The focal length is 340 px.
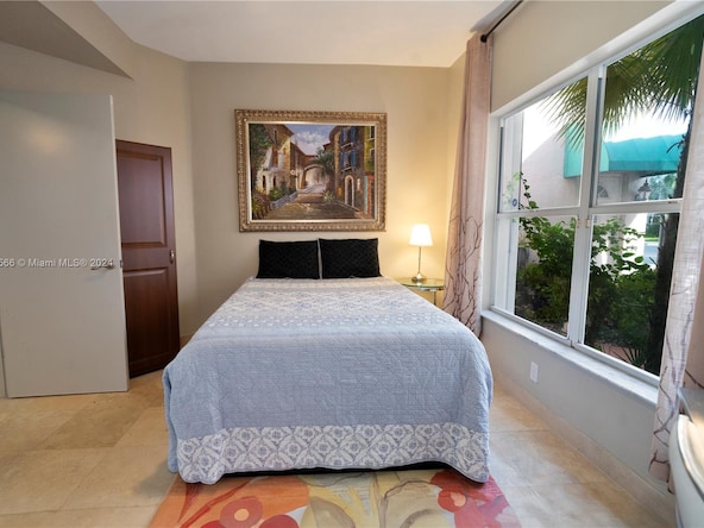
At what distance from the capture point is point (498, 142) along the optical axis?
9.38 ft

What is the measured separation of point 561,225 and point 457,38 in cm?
181

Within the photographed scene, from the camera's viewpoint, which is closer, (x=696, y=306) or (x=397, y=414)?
(x=696, y=306)

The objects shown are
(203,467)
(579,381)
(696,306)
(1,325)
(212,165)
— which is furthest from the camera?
(212,165)

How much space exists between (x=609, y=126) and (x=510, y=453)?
182 cm

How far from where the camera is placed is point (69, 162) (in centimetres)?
224

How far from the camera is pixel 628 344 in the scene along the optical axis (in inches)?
70.3

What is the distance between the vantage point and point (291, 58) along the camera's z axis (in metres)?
3.15

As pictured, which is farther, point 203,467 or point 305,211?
point 305,211

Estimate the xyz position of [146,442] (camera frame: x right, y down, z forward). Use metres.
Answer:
(-1.15, 1.00, 1.86)

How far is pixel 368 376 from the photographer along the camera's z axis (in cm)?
156

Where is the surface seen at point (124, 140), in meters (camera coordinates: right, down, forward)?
(-1.84, -0.99, 2.68)

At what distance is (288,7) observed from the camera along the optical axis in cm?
238

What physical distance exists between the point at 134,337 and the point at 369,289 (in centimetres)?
197

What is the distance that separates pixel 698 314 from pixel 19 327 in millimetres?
3657

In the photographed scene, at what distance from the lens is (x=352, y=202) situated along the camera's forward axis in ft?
11.4

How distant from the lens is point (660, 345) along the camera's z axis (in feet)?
5.34

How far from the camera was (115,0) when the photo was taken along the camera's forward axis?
2.24 m

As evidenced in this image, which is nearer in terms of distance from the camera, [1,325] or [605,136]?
[605,136]

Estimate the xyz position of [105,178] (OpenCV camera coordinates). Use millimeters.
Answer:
(-1711, -588, 2294)

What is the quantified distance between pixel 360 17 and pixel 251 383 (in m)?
2.62

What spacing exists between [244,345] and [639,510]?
1819mm

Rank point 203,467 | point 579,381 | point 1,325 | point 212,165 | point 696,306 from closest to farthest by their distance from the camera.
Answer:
point 696,306 → point 203,467 → point 579,381 → point 1,325 → point 212,165
